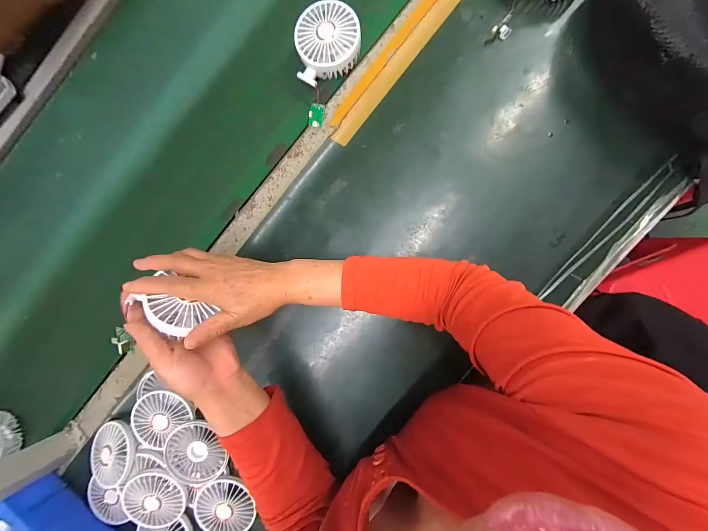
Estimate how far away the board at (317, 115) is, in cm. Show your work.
Edge pixels: (318, 103), (314, 127)
Actual size ~ 3.5 cm
Apparent size = sqrt((318 - 314)**2 + (127 - 103)**2) = 24 px
Focal length ~ 300 px
Depth = focal length * actual size / apparent size = 300 * 3.5 / 24 = 43.8 cm
